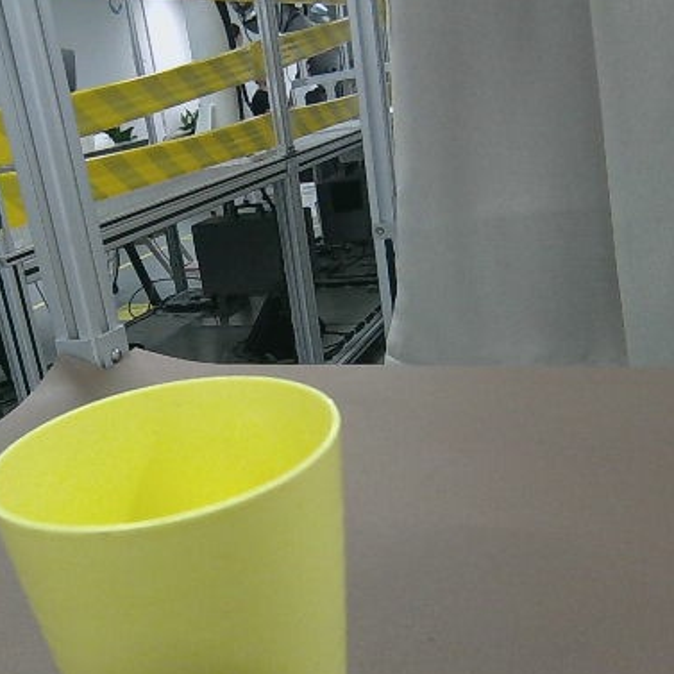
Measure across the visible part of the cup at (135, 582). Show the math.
Physical size ~ 6.9 cm
Endpoints: (21, 584), (341, 579)
Size in pixels = sqrt((341 - 21)**2 + (584 - 579)**2) = 320 px
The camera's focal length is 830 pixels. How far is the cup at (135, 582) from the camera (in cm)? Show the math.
Distance = focal length * physical size / size in pixels = 830 * 6.9 / 320 = 17.9 cm
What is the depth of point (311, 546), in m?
0.17
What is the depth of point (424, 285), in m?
1.02
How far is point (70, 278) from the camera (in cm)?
50.3
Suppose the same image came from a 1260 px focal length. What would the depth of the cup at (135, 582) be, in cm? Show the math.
Distance = focal length * physical size / size in pixels = 1260 * 6.9 / 320 = 27.2 cm
